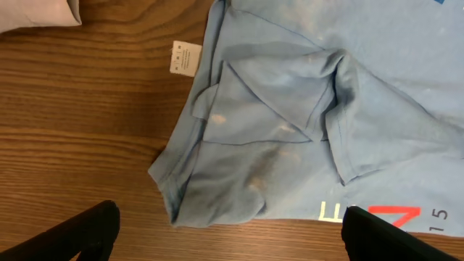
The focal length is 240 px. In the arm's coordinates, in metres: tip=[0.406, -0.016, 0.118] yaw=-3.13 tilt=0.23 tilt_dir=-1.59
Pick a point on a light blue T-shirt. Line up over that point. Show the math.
Light blue T-shirt: pixel (320, 130)
Spot straight below the gripper: (231, 143)
Error right in the image ≈ 0.070 m
Error up in the image ≈ 0.013 m
Image right, in the arm's axes = (cos(yaw), sin(yaw)) = (cos(-3.13), sin(-3.13)) = (-1.000, -0.012)
Image up, in the arm's axes = (-sin(yaw), cos(yaw)) = (0.012, -1.000)
Move = error right × image right + error up × image up = 0.070 × (-1.000, -0.012) + 0.013 × (0.012, -1.000) = (-0.070, -0.014) m
Goal = tip + move = (0.406, -0.016) + (-0.070, -0.014) = (0.336, -0.030) m
Distance to move = √((-0.070)² + (-0.014)²) = 0.071 m
Lined up to begin with (within 0.02 m)? 0.071 ≥ 0.02, so no
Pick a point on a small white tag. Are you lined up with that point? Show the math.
Small white tag: pixel (185, 50)
Spot straight below the gripper: (231, 143)
Error right in the image ≈ -0.038 m
Error up in the image ≈ 0.075 m
Image right, in the arm's axes = (cos(yaw), sin(yaw)) = (cos(-3.13), sin(-3.13)) = (-1.000, -0.012)
Image up, in the arm's axes = (-sin(yaw), cos(yaw)) = (0.012, -1.000)
Move = error right × image right + error up × image up = -0.038 × (-1.000, -0.012) + 0.075 × (0.012, -1.000) = (0.039, -0.075) m
Goal = tip + move = (0.406, -0.016) + (0.039, -0.075) = (0.445, -0.091) m
Distance to move = √(0.039² + (-0.075)²) = 0.085 m
Lined up (within 0.02 m)? 0.085 ≥ 0.02, so no
